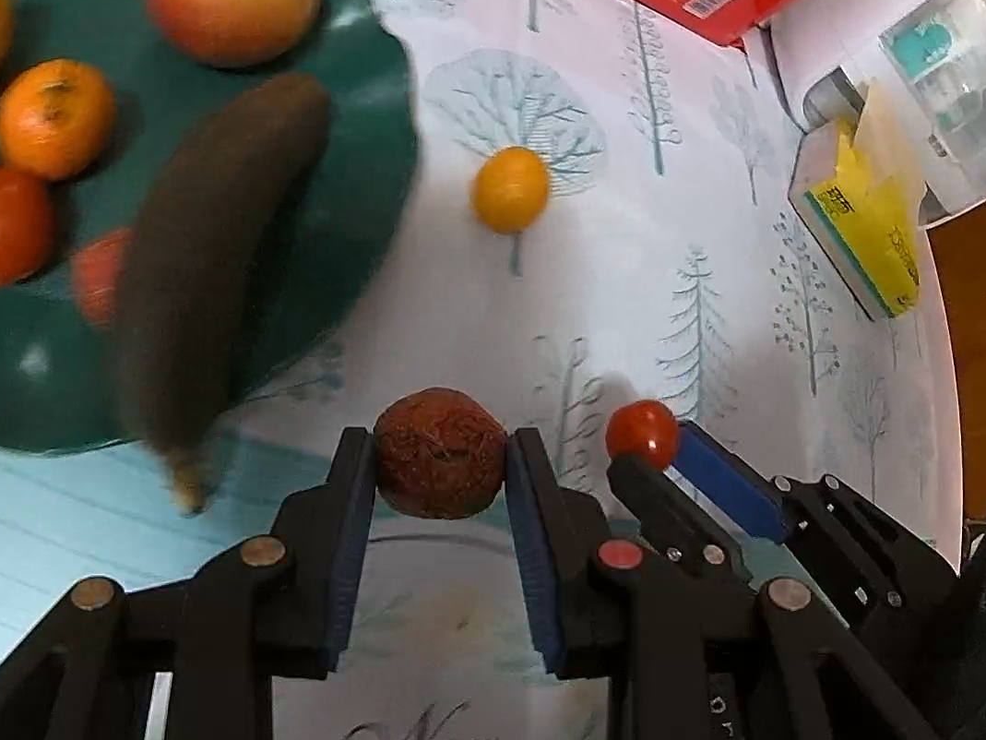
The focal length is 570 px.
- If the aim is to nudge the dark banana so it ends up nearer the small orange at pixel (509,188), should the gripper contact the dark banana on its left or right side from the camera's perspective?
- Left.
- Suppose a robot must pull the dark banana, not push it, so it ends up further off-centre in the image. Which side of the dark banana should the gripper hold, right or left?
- Left.
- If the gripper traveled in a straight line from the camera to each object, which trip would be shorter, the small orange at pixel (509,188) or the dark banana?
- The dark banana.
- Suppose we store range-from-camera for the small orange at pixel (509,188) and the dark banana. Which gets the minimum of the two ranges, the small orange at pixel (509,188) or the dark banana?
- The dark banana.
